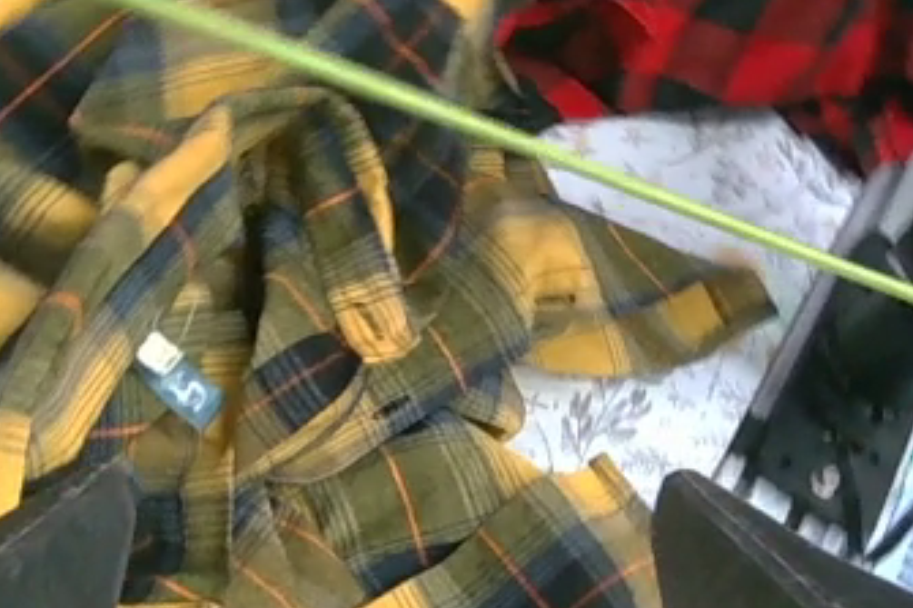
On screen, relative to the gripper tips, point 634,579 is lower.
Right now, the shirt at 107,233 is 7 inches from the gripper tips.
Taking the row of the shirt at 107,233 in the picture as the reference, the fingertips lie below it.
